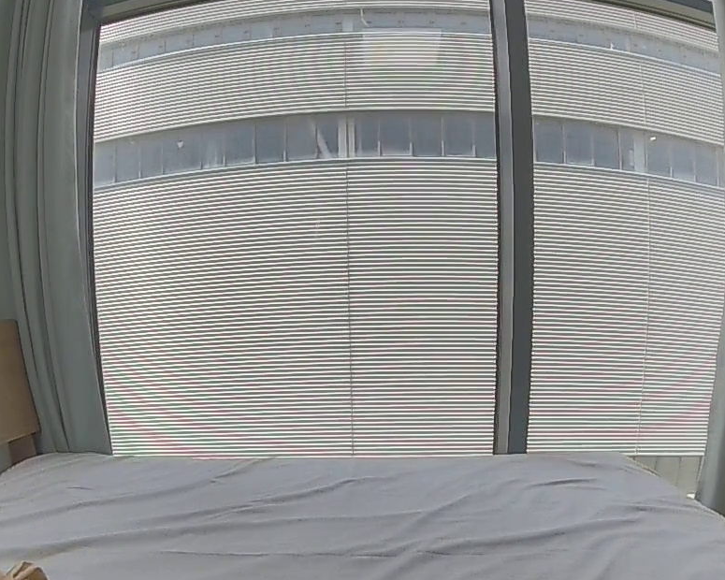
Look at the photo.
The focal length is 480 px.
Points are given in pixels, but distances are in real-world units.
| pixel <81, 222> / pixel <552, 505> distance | 1.65 m |
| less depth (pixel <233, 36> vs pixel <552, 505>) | Pixel <552, 505> |
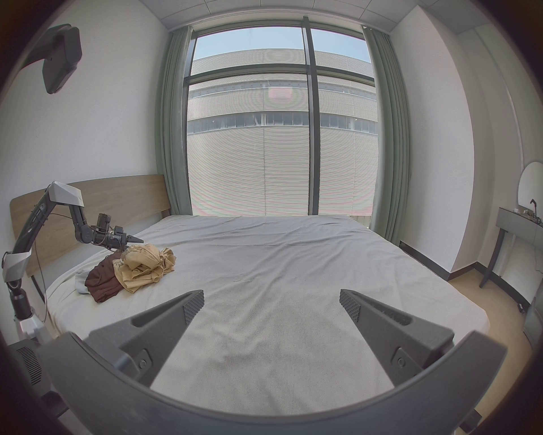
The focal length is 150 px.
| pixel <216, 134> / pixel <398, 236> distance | 2.39 m |
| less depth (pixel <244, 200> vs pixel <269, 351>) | Pixel <269, 351> |
